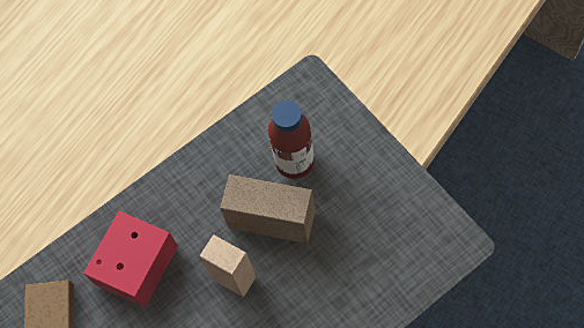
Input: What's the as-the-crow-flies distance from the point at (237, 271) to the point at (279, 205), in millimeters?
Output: 85
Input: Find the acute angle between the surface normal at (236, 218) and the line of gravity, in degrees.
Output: 90
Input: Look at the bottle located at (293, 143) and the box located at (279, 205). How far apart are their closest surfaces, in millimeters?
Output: 33
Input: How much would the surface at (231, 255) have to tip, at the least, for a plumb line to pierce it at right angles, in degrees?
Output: 0
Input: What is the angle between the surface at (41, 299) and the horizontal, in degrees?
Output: 0
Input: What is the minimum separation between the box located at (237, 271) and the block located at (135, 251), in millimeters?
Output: 53
